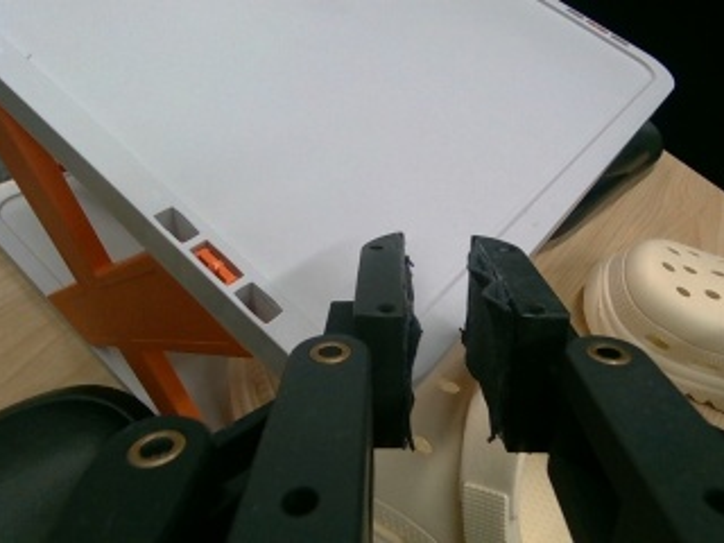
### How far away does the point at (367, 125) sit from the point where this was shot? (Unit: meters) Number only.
0.150

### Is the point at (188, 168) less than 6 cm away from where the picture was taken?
No.

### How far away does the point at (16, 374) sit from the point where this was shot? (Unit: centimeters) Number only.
25.0

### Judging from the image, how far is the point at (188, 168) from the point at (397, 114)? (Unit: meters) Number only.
0.076

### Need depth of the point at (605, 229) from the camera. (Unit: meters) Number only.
0.421

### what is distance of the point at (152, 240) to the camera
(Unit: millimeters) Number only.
102

